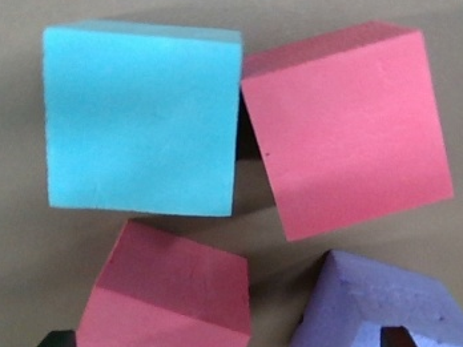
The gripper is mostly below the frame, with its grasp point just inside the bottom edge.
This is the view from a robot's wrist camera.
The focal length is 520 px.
Prompt: how far till the fingertips are even with the purple block
Response: 39 mm

Prompt: Is the purple block further left than the gripper is?
Response: no

